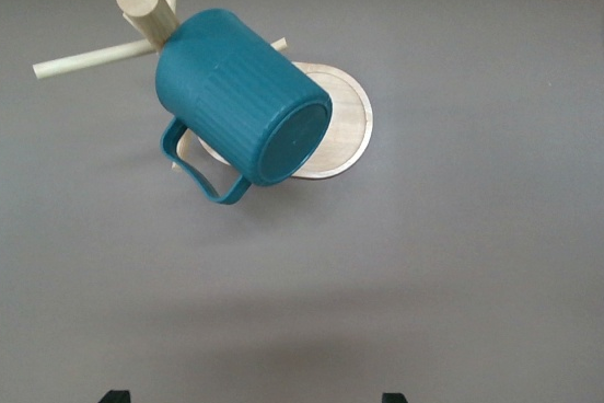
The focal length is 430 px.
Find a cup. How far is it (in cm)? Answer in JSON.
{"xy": [229, 88], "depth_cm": 25.6}
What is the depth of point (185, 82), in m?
0.267
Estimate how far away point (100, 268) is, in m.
0.533
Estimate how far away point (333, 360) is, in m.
0.539
